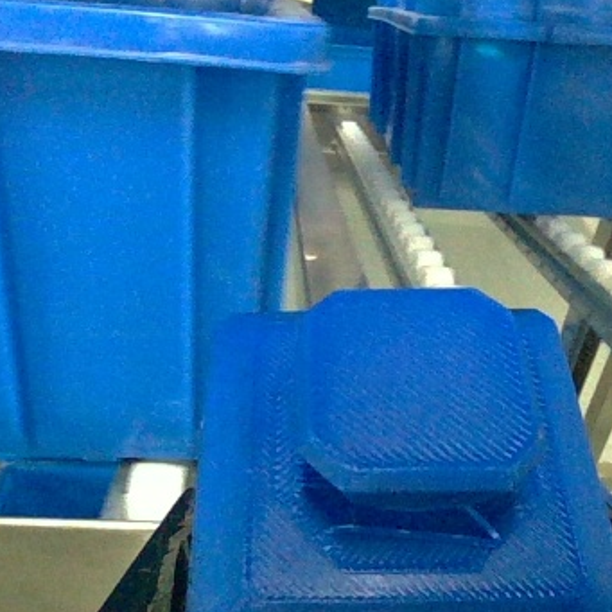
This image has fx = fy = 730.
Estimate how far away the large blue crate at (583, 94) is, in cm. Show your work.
Actual size ≈ 16.3 cm
Endpoints: (575, 212), (589, 29)
Size in pixels = √((589 − 575)² + (212 − 29)²) = 184 px
Distance from the camera = focal length × actual size ÷ size in pixels = 730 × 16.3 ÷ 184 = 64.7 cm
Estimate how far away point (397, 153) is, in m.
0.74
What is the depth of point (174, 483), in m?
0.29
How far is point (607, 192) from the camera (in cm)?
69.1
